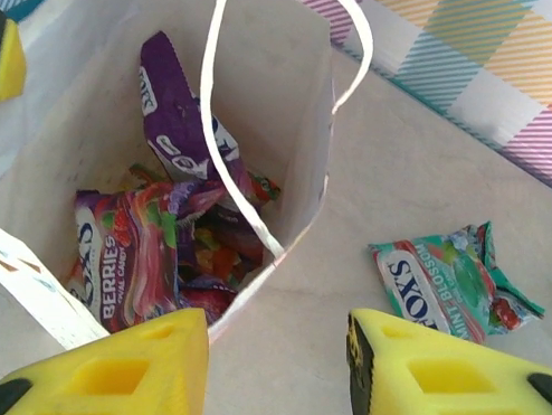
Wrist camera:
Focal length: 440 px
[request] To pan the camera from the purple packet at (170, 109) toward the teal snack at (449, 282), which way should it turn, left or right?
[A] left [B] right
[reply] B
[request] Scanning the picture left to right like English text, which would you reach first, the purple packet at (170, 109) or the teal snack at (449, 282)?
[A] the purple packet [B] the teal snack
[reply] A
[request] If a loop walks image rows from top to bottom, which of the teal snack at (449, 282) or the purple packet at (170, 109) does it hit last?
[A] the teal snack [B] the purple packet
[reply] A
[request] If the robot collected items in top-down order as shown in the photo, which of the teal snack at (449, 282) or the purple packet at (170, 109) would be collected later?
[A] the teal snack [B] the purple packet
[reply] A
